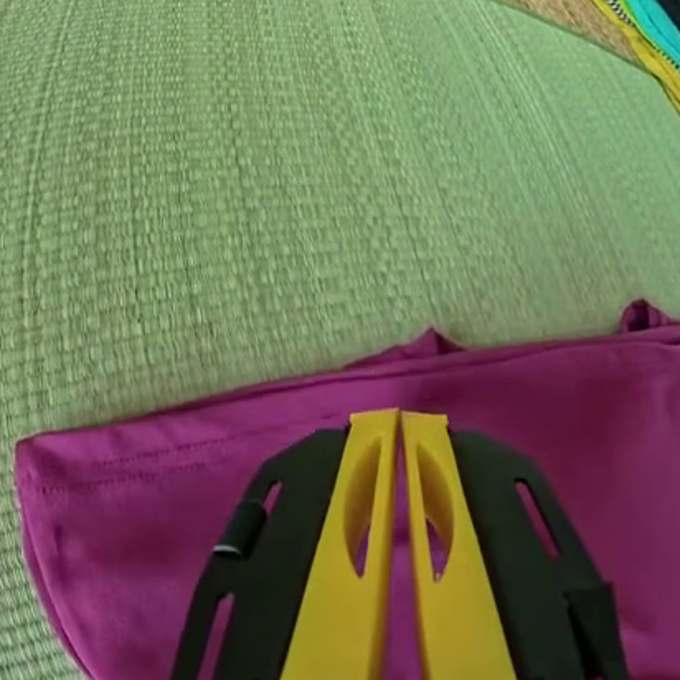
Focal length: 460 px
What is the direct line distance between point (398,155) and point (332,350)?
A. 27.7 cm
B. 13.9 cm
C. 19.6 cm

C

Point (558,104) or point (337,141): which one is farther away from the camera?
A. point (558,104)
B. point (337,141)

A

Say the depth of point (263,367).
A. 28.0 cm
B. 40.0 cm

A

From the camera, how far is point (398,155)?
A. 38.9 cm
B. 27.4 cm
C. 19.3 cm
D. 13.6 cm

A

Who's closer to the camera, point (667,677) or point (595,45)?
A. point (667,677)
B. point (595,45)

A

